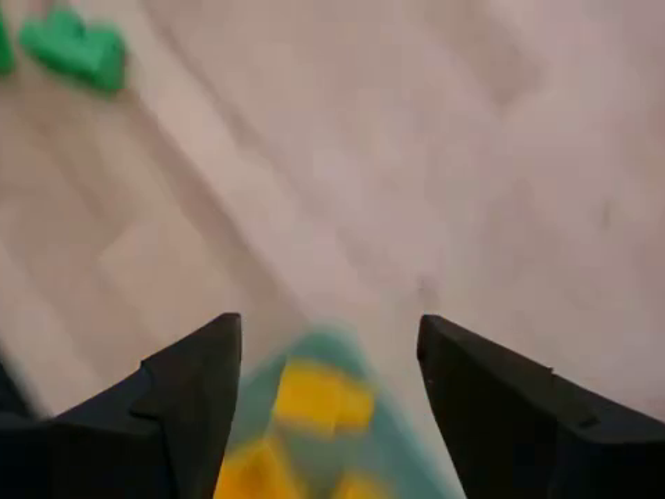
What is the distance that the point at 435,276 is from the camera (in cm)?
30.9

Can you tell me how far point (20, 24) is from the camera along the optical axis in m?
0.32

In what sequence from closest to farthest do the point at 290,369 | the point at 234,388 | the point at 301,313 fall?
the point at 234,388
the point at 290,369
the point at 301,313

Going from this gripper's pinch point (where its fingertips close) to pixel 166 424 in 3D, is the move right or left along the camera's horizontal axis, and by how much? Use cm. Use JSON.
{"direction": "left", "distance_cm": 2.2}

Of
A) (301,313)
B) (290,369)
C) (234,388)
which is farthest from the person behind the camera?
(301,313)

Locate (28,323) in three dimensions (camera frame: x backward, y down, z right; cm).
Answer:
(-30.5, 5.4, -22.1)

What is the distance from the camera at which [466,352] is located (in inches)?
3.33

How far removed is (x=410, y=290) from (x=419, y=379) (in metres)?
0.06

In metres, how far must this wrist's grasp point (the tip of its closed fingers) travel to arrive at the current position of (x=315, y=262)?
0.20

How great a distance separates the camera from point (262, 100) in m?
0.32

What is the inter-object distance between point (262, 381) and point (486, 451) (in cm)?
24.2

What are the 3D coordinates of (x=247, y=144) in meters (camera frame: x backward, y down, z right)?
(-0.316, -0.075, -0.061)

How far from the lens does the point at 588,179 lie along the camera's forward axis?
0.32m

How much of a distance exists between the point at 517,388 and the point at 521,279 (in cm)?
25.7

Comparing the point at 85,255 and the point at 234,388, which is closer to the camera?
the point at 234,388

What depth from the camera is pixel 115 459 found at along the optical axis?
4.3 cm

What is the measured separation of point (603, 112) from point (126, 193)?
1.102ft

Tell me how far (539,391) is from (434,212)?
0.25 metres

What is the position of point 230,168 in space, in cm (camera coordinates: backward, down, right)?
(-31.4, -5.8, -7.3)

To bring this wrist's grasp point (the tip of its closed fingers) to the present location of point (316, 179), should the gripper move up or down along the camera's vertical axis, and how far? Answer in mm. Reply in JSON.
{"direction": "up", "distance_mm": 68}

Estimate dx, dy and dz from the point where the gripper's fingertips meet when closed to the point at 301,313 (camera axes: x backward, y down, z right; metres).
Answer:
(-0.197, 0.025, -0.023)

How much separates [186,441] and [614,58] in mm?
370

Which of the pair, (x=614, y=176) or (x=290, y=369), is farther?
(x=614, y=176)

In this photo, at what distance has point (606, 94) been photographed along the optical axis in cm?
32.0

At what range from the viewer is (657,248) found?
311mm

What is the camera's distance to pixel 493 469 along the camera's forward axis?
0.08 metres
